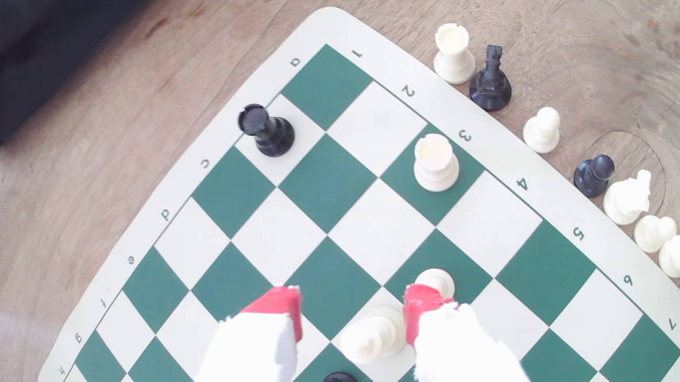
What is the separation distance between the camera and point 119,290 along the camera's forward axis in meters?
0.271

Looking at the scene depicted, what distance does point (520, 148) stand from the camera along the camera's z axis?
0.756 feet

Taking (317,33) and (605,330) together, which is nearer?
(605,330)

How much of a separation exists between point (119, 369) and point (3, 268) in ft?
0.510

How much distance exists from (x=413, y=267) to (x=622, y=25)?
0.600 ft

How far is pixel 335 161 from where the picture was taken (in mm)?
252

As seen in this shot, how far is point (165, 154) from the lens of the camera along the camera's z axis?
28.2 centimetres

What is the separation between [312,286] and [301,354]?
3.5 centimetres

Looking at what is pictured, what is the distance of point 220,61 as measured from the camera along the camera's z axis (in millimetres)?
286

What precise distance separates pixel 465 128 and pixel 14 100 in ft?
1.020

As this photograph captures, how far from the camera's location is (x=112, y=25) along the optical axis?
0.990 feet

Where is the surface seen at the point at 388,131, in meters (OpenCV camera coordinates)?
(0.024, -0.030, 0.249)

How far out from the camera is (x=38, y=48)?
27.5cm

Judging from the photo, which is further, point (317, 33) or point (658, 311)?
point (317, 33)

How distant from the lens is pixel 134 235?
0.275 meters

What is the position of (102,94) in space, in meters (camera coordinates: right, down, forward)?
(-0.168, -0.068, 0.309)

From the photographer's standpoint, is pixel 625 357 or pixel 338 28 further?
pixel 338 28

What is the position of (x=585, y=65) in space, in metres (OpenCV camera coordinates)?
(0.130, -0.068, 0.231)

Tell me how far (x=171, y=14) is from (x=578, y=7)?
26.1cm

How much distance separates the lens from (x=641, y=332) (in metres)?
0.196

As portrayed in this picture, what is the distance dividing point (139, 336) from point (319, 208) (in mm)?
133
